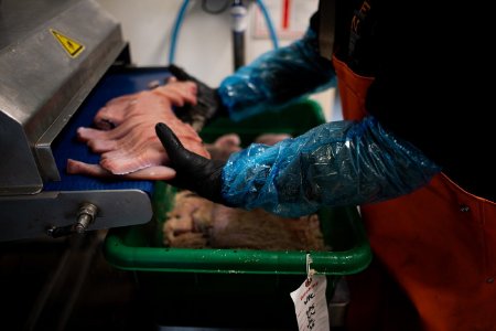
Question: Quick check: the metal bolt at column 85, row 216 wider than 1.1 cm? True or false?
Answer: True

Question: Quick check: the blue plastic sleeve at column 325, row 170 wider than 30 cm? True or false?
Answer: False

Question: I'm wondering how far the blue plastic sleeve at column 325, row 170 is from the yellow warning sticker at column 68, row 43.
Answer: 53.7 cm

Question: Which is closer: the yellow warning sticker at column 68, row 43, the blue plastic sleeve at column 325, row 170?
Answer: The blue plastic sleeve

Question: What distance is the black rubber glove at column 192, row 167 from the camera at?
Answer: 94.1 cm

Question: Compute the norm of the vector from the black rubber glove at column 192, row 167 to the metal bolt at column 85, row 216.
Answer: 19.3 cm

